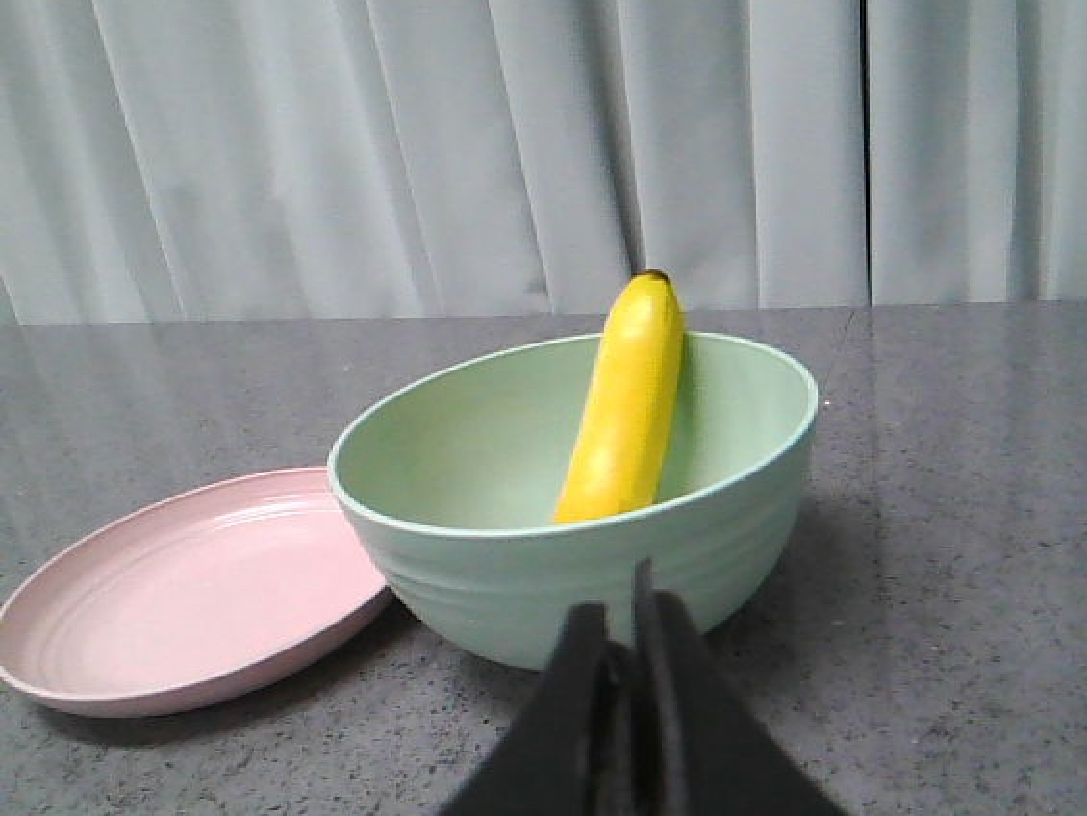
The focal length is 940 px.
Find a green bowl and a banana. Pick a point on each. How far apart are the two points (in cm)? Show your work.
Green bowl: pixel (447, 474), depth: about 45.9 cm
Banana: pixel (630, 401), depth: about 43.0 cm
Offset across the image: about 9.5 cm
Depth offset = 45.9 - 43.0 = 2.9 cm
Straight-line distance = sqrt(offset across the image^2 + depth offset^2) = sqrt(9.5^2 + 2.9^2) = 9.9 cm
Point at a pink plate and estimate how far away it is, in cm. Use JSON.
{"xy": [216, 589], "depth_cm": 48.4}
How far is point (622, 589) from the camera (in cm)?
31.9
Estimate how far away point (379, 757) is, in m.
0.361
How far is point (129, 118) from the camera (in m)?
0.936
